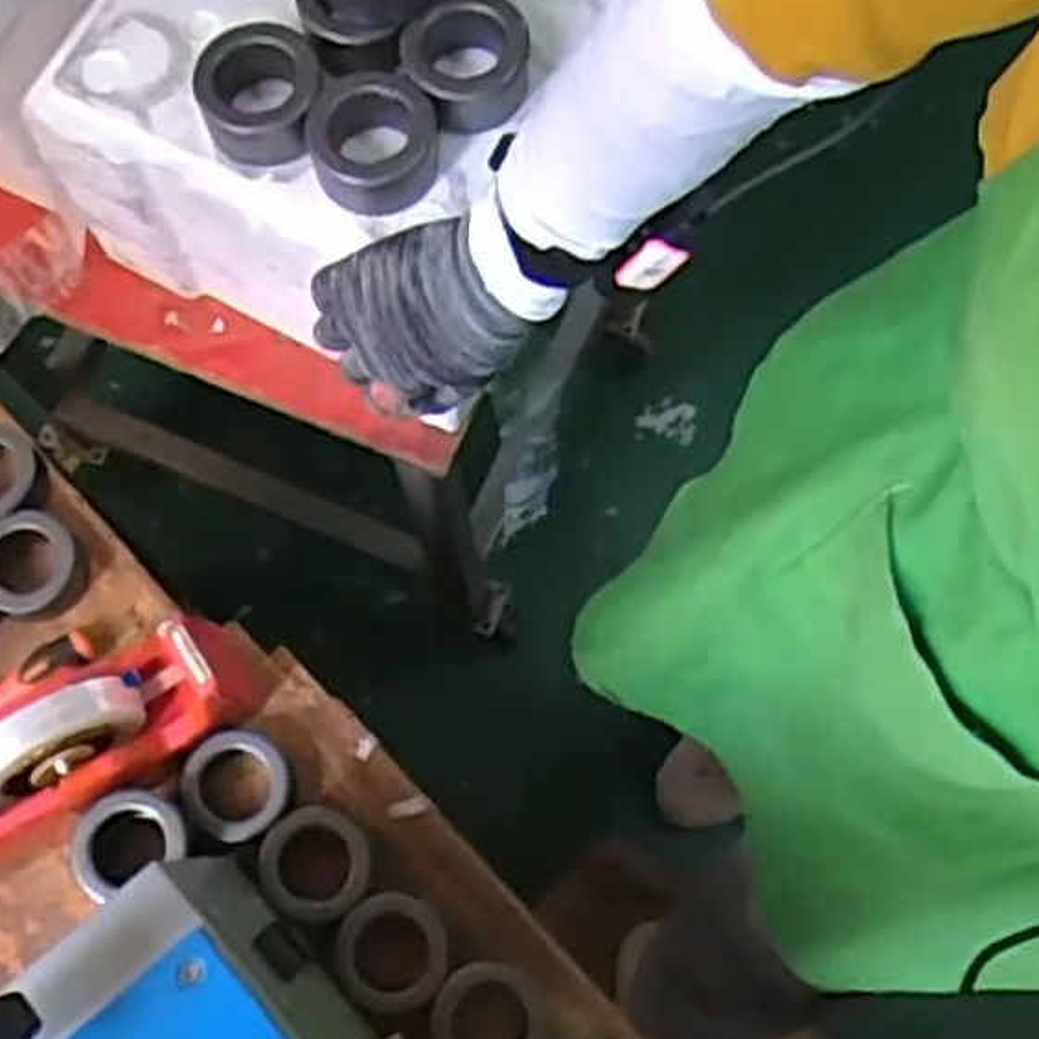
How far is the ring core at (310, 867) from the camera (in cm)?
76.9
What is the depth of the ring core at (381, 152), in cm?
66.3
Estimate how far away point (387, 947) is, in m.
0.736
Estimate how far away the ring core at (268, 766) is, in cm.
77.7
